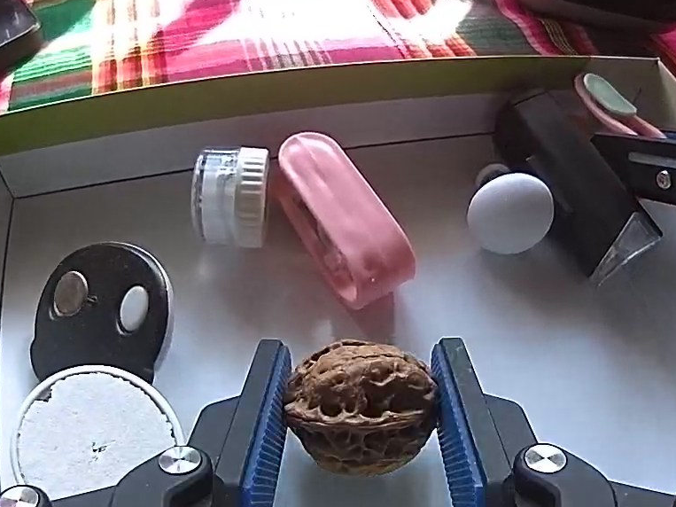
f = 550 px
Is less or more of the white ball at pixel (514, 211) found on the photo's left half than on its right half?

less

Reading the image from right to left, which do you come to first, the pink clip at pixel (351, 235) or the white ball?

the white ball

